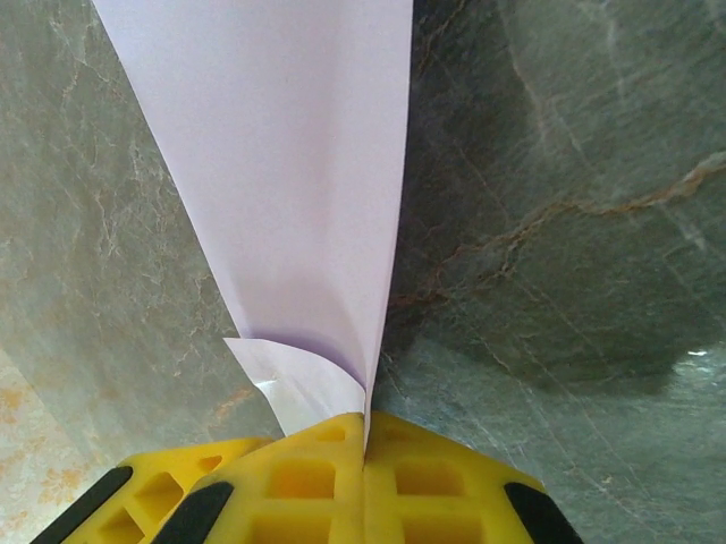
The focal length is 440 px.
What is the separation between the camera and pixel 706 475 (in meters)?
0.079

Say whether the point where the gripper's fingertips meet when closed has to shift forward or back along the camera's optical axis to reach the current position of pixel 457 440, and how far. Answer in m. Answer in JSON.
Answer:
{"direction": "forward", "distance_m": 0.022}

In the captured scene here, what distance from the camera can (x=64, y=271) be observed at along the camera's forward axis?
0.248 metres

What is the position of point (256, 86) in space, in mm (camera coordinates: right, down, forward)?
(-24, -39, 96)

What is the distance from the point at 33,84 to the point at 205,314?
105mm

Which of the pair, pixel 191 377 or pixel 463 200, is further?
pixel 191 377

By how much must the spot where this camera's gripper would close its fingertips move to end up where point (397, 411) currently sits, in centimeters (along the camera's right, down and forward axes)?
(0.8, 0.5, 3.1)

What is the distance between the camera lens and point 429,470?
0.235 feet

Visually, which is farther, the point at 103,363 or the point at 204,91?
the point at 103,363

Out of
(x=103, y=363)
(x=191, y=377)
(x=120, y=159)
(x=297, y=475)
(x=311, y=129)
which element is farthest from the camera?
(x=103, y=363)

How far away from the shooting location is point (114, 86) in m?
0.131

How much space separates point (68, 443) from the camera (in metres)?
0.634

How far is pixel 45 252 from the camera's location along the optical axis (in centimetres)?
25.1

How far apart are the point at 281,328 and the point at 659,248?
10.1 cm

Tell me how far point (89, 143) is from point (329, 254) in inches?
4.39

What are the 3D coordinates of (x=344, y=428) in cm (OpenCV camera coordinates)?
(-0.4, 3.0, 8.2)

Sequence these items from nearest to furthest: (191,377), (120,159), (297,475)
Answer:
1. (297,475)
2. (120,159)
3. (191,377)

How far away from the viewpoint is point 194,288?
16.3 cm

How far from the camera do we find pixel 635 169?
0.207 ft

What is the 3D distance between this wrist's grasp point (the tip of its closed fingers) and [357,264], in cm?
3.8

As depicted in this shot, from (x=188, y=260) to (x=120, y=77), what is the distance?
0.060 meters

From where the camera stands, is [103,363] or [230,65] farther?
[103,363]

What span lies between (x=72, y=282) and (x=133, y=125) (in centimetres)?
15.8

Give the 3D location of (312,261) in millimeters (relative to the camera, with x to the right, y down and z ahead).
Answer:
(-14, -2, 112)

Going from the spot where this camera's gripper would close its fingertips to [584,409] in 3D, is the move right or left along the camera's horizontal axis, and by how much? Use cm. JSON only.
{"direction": "right", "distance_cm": 4.3}

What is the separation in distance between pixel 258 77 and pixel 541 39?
0.192 ft

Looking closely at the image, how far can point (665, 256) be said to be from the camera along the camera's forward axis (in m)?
0.066
